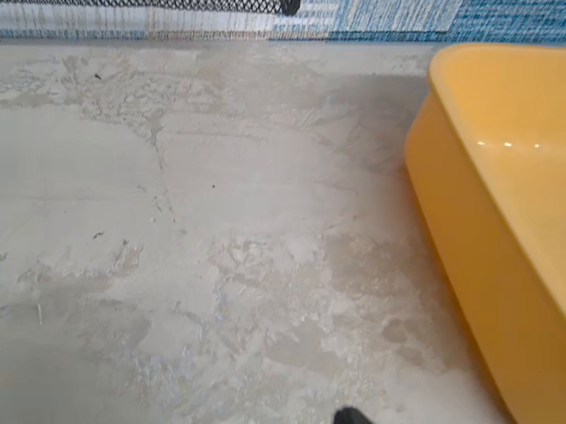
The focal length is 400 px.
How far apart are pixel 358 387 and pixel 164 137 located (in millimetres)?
197

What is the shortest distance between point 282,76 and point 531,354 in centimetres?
26.0

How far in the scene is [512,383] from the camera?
0.228m

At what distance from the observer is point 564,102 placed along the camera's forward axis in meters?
0.372

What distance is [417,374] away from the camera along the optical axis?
0.238m

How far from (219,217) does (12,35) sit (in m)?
0.284

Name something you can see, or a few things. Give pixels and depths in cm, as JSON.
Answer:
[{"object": "yellow tray", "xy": [471, 200], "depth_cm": 24.8}]

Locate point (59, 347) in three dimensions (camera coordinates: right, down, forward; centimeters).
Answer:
(-11.2, 6.6, 18.5)

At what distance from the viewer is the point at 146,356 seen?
0.197 metres

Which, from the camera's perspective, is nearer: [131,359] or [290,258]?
[131,359]

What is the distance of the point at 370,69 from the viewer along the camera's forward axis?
0.416 m

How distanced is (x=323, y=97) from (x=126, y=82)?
0.560ft

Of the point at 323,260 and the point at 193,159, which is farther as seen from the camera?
the point at 193,159

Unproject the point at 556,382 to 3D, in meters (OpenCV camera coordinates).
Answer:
(0.102, 0.063, 0.206)

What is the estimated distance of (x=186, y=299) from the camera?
0.731ft

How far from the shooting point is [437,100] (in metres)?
0.275

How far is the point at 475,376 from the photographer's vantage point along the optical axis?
9.74 inches

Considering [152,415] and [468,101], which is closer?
[152,415]
